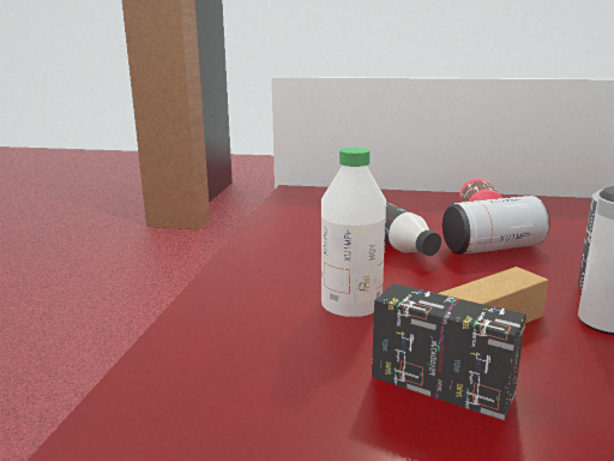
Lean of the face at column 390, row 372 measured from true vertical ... 0 degrees
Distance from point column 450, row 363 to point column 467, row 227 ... 12 in
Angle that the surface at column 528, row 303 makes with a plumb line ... 0 degrees
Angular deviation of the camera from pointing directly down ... 70 degrees
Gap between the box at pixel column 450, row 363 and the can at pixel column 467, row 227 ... 10 in
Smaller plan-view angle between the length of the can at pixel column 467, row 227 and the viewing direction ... 75 degrees
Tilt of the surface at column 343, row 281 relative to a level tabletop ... 90 degrees
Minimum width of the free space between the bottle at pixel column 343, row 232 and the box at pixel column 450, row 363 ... 3 in
